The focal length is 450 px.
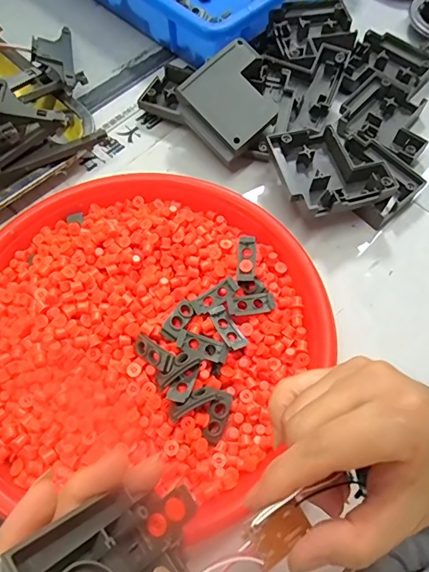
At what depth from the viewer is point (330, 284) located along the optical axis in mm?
356

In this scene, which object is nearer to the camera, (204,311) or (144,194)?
(204,311)

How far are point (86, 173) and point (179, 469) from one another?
0.856 feet

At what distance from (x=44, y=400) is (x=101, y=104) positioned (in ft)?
0.959

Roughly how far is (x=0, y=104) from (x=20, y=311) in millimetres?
163

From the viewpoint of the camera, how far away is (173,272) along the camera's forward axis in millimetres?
334

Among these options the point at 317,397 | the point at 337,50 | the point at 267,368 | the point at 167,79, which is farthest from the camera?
the point at 167,79

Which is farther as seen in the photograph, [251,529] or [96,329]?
[96,329]

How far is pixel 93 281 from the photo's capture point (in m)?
0.316

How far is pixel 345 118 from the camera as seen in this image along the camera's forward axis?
0.414 metres

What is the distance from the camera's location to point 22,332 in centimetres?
30.2

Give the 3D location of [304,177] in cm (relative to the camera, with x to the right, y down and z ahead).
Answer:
(7.4, -8.9, 37.5)

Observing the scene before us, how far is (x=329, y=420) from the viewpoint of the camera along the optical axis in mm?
185

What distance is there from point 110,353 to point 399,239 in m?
0.248

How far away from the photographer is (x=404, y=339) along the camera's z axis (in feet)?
1.098

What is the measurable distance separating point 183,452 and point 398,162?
0.967 ft

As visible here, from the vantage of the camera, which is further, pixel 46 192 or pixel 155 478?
pixel 46 192

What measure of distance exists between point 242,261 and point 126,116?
0.670 feet

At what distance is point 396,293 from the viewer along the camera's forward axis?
35.3 centimetres

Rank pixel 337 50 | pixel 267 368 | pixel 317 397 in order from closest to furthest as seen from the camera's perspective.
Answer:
pixel 317 397 → pixel 267 368 → pixel 337 50

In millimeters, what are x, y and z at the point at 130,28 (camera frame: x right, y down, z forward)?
(-90, -276, 485)

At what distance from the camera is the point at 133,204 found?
1.181ft

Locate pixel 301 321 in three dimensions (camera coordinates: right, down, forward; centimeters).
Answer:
(6.1, 2.5, 32.0)
